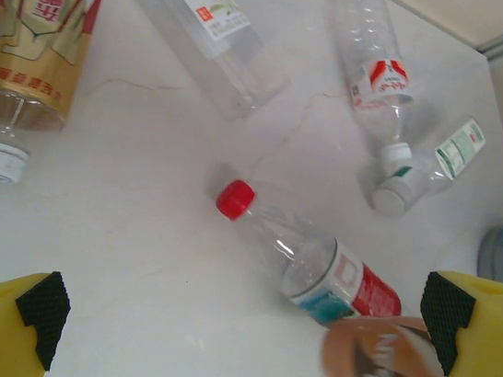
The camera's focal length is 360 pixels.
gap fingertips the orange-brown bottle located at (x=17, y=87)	19.1cm
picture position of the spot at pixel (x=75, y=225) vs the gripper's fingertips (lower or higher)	higher
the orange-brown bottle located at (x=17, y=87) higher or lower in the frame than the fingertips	higher
